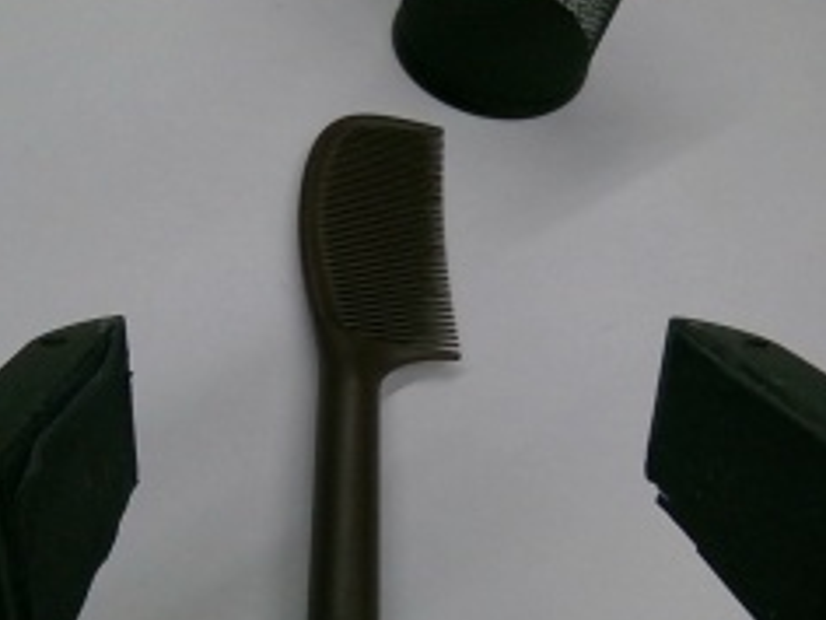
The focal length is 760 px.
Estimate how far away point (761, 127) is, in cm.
31.6
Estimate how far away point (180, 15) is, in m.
0.308
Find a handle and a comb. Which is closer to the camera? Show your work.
Handle: pixel (344, 527), depth ~ 20.0 cm
Comb: pixel (369, 190), depth ~ 26.9 cm
Comparison: 20.0 < 26.9
Closer to the camera: handle
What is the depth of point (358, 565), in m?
0.196
